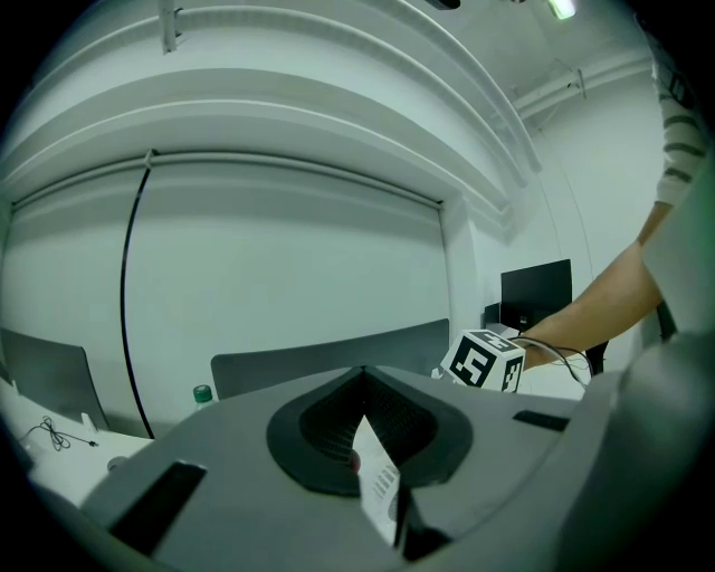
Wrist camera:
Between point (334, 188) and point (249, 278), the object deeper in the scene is point (334, 188).
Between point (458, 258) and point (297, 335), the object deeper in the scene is point (458, 258).
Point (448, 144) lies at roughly 32 inches from the camera.
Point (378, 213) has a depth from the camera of 35 inches.
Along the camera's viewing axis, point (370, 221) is 33 inches out.
